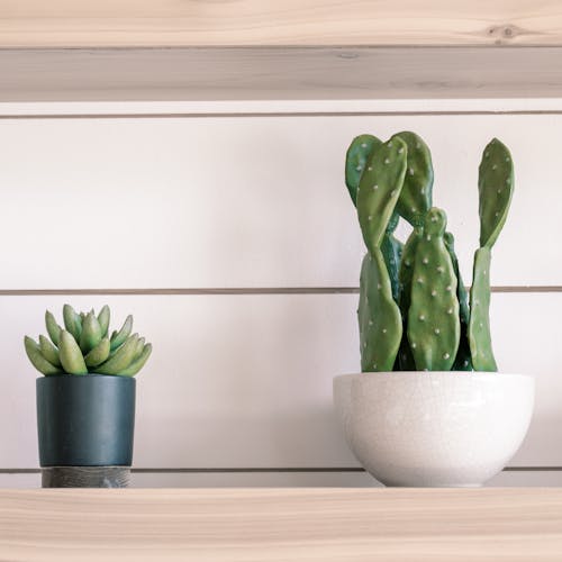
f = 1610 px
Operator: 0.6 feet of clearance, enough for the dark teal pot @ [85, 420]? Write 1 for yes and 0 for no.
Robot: 1
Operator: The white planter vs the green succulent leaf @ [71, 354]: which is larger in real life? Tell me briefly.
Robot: Looks like the white planter.
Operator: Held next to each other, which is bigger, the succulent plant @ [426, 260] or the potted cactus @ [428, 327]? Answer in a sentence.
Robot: The potted cactus is the bigger object.
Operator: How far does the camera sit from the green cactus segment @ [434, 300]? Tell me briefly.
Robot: Depth: 4.3 feet.
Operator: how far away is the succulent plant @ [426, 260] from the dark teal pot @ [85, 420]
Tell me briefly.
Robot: Straight line: 1.0 feet.
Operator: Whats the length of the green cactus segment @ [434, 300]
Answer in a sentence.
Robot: My estimate is 0.4 feet.
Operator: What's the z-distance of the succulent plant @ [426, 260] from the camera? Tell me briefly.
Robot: Roughly 4.3 feet from the viewpoint.
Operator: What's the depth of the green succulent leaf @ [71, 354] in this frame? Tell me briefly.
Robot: Roughly 4.3 feet.
